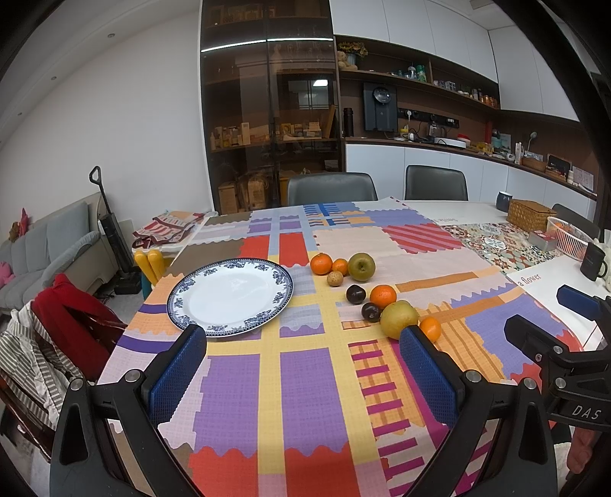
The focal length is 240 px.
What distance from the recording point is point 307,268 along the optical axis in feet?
1.49

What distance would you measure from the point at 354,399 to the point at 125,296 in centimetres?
212.7

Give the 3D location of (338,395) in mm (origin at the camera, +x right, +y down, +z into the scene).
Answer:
(38, 144, 218)

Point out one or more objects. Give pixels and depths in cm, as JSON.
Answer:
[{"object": "cloth", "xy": [306, 382], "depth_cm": 23.6}, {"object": "plate", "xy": [229, 291], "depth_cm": 39.4}]

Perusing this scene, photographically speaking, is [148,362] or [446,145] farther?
[446,145]

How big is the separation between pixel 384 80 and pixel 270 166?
1097mm

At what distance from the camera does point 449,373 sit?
0.06 meters

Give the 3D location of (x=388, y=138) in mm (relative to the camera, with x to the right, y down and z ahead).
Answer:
(662, -939, 1559)

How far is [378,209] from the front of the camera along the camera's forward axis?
0.77 meters

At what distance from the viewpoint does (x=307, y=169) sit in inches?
58.42

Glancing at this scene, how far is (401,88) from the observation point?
140.0 centimetres

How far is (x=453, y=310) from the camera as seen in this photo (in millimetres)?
311

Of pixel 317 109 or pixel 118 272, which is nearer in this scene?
pixel 317 109

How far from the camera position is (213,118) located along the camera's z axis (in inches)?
48.14

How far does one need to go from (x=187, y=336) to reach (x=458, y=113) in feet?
8.08

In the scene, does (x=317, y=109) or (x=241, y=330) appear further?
(x=317, y=109)

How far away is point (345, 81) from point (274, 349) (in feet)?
6.04

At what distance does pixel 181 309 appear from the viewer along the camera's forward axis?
1.110ft
